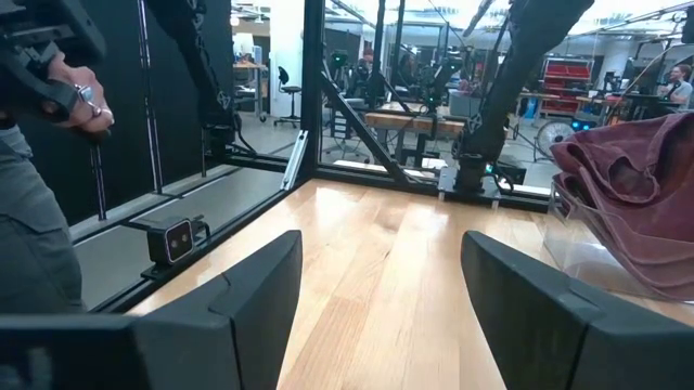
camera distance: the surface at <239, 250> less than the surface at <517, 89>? yes
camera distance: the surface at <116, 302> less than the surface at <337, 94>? yes
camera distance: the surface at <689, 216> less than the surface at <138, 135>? yes
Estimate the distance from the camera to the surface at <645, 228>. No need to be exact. 18 inches
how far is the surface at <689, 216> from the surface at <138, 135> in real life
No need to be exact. 108 inches
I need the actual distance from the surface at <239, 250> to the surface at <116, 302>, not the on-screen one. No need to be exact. 6 inches
